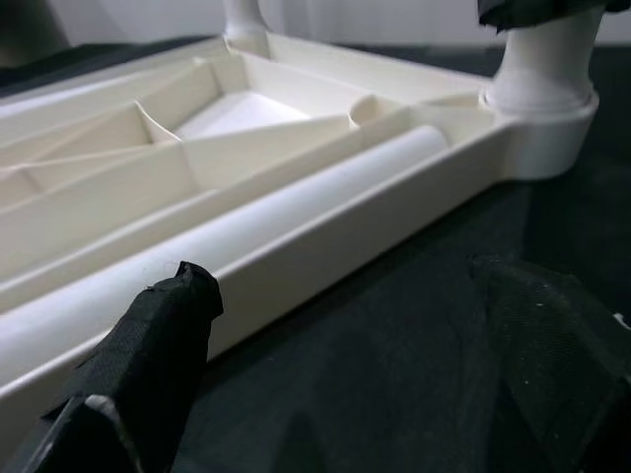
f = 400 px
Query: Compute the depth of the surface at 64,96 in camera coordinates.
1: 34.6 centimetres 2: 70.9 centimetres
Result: 1: 34.6 centimetres
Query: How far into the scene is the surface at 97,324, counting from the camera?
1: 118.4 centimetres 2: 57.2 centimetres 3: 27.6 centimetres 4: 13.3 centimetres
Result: 4: 13.3 centimetres
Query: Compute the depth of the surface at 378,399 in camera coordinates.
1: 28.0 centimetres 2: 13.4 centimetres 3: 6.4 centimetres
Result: 2: 13.4 centimetres
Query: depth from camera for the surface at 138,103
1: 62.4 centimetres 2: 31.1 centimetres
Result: 2: 31.1 centimetres
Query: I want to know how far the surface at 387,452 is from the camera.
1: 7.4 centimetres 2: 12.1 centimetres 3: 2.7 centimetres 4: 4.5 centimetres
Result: 2: 12.1 centimetres
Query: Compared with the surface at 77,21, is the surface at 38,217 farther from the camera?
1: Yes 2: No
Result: 2: No
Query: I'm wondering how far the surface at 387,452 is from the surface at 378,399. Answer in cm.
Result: 1.7 centimetres
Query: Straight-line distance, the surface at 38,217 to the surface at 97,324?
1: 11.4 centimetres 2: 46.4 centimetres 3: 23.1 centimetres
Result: 1: 11.4 centimetres
